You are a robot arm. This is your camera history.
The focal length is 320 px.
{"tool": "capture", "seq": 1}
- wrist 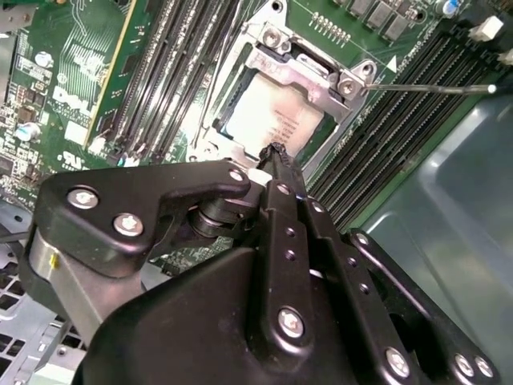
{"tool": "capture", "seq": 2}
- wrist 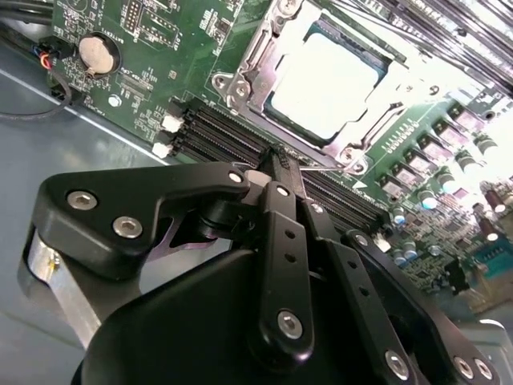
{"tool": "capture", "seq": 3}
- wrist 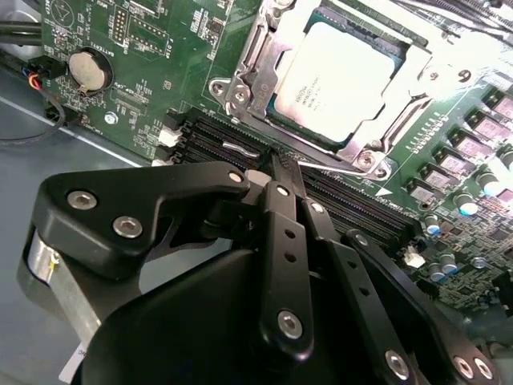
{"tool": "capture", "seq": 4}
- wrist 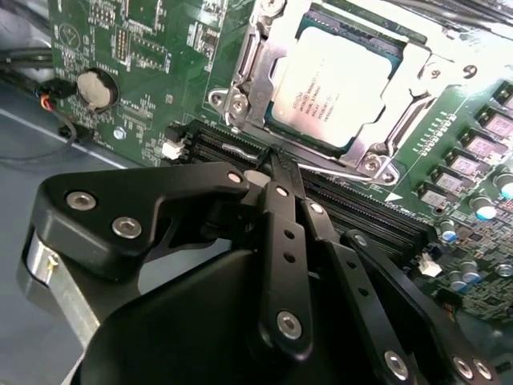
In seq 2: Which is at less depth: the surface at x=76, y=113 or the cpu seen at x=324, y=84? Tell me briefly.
It looks like the cpu seen at x=324, y=84 is nearer.
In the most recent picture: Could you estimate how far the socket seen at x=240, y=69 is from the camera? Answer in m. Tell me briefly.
The depth is 0.145 m.
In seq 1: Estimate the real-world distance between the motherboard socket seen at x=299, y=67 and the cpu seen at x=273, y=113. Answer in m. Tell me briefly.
About 0.029 m.
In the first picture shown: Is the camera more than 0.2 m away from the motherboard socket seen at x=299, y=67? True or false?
false
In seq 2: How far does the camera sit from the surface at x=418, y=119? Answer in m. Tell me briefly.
Maybe 0.168 m.
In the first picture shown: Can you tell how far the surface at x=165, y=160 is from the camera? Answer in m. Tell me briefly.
Estimated at 0.195 m.
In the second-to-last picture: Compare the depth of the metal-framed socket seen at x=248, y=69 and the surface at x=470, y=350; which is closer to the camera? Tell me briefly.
Looks like the surface at x=470, y=350.
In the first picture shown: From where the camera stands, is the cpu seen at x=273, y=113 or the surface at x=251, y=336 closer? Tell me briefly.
The surface at x=251, y=336 sits closer.
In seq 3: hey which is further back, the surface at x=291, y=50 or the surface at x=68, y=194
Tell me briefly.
The surface at x=291, y=50 is more distant.
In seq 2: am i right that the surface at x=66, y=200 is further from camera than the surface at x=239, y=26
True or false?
false
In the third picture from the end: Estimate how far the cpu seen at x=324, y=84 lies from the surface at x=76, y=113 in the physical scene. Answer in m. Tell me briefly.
roughly 0.153 m
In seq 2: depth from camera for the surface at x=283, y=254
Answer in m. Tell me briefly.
I'd say 0.085 m.
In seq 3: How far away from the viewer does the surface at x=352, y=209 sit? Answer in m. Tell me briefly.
Close to 0.183 m.
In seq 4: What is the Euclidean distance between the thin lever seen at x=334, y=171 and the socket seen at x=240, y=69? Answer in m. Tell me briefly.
That's roughly 0.069 m.
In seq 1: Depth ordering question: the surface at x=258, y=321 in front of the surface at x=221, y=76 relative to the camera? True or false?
true
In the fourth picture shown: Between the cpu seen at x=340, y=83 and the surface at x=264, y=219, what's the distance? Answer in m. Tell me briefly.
Roughly 0.071 m in a straight line.
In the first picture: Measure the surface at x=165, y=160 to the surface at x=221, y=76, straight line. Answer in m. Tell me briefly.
Straight line: 0.062 m.
